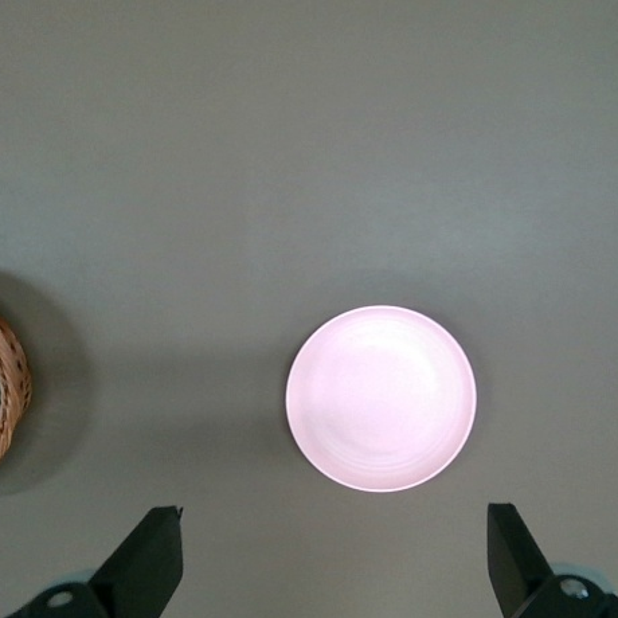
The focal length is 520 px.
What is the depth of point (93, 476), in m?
0.566
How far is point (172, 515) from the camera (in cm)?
14.2
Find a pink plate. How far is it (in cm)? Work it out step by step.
Location: (382, 383)
Edges: (286, 399), (474, 399)
Apparent size = 474 − 286 = 188 px
Physical size ≈ 19.6 cm
Distance = focal length × physical size ÷ apparent size = 520 × 19.6 ÷ 188 = 54.2 cm
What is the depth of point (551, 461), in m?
0.569
